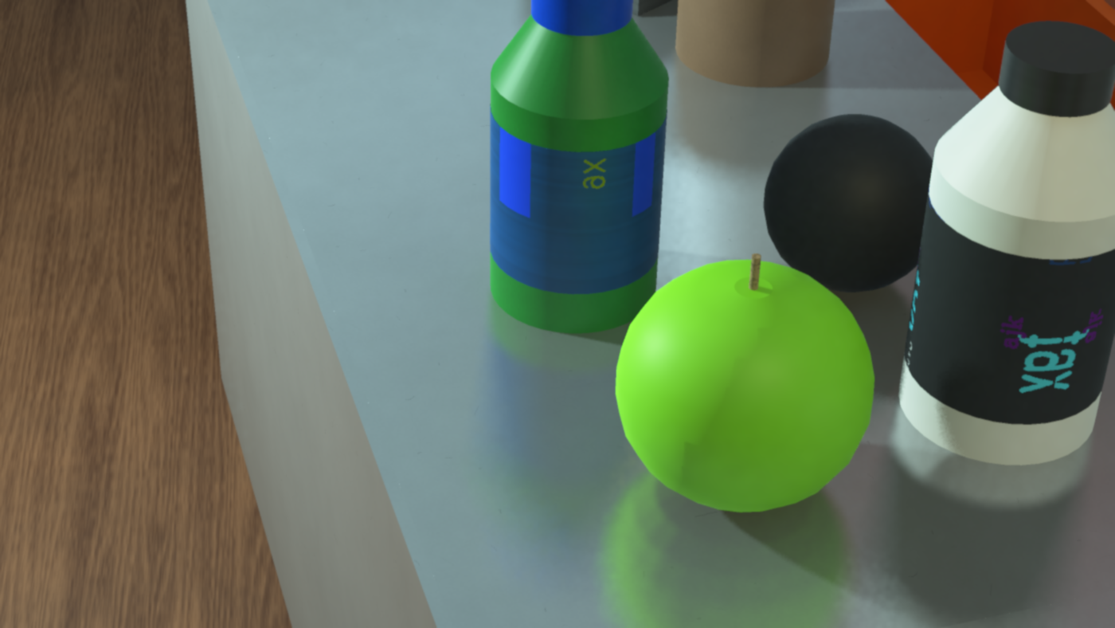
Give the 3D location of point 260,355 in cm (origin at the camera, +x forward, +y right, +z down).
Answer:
(82.6, -12.2, 1.7)

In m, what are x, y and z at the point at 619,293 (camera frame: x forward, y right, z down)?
(0.624, 0.019, -0.006)

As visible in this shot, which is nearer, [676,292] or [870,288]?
[676,292]

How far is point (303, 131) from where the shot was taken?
2.382ft

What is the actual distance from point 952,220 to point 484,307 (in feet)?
0.53

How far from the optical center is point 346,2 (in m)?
0.81

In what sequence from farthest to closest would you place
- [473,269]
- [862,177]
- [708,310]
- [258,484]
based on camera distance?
[258,484], [473,269], [862,177], [708,310]

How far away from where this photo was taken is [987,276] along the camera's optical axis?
0.55 metres

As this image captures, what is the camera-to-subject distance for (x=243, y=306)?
2.819 ft

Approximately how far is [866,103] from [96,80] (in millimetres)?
656

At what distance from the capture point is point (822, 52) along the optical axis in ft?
2.52

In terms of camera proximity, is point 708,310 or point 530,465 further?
point 530,465

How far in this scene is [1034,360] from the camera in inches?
21.96

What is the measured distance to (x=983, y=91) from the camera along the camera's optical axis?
99.6 centimetres

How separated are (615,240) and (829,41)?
0.659ft

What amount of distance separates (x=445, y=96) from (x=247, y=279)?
134 mm

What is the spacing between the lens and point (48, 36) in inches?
51.58
